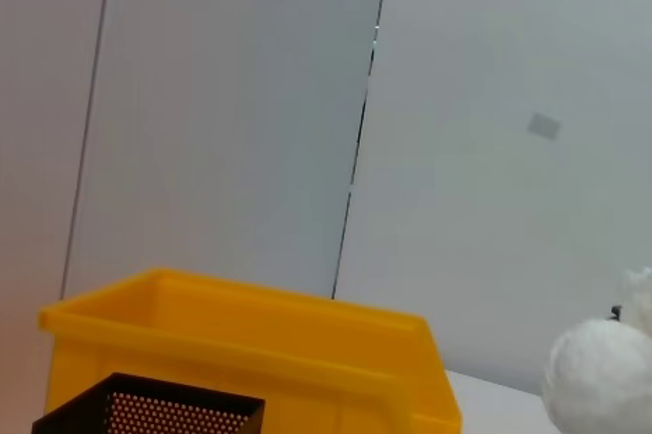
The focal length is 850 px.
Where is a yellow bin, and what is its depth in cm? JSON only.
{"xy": [361, 415], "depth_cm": 42.1}
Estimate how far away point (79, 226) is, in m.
0.563
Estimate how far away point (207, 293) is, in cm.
55.7
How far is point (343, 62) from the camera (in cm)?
86.5
